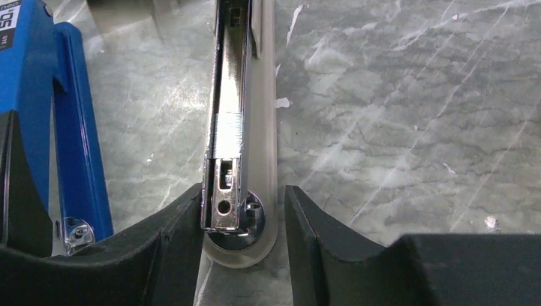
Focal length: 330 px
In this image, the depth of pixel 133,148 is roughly 172 mm.
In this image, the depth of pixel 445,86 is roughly 168 mm.
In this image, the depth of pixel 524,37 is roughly 172 mm.
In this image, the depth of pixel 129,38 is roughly 192 mm.
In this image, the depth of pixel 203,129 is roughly 171 mm.
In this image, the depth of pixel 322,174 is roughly 160 mm.
